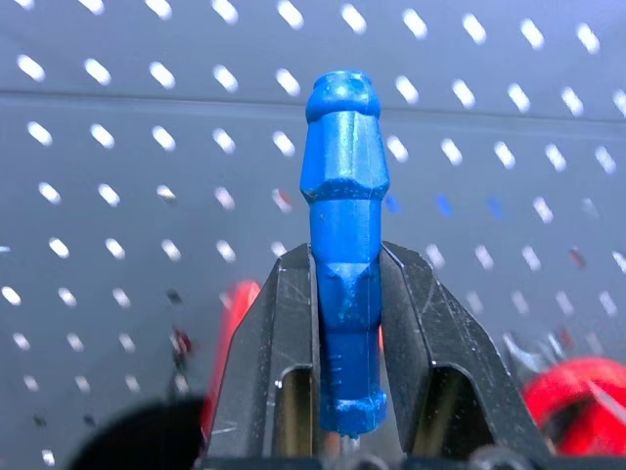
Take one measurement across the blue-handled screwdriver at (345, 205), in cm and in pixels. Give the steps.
Actual size ~ 8.9 cm
Opposite edges: (345, 71), (345, 433)
Apparent size = 433 - 71 = 362 px
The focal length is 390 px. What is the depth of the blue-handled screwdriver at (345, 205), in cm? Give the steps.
Depth = focal length * actual size / apparent size = 390 * 8.9 / 362 = 9.6 cm
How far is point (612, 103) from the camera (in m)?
0.182
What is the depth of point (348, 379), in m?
0.089
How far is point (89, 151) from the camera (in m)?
0.171
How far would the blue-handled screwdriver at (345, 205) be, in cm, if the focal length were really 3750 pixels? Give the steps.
Depth = focal length * actual size / apparent size = 3750 * 8.9 / 362 = 92.2 cm
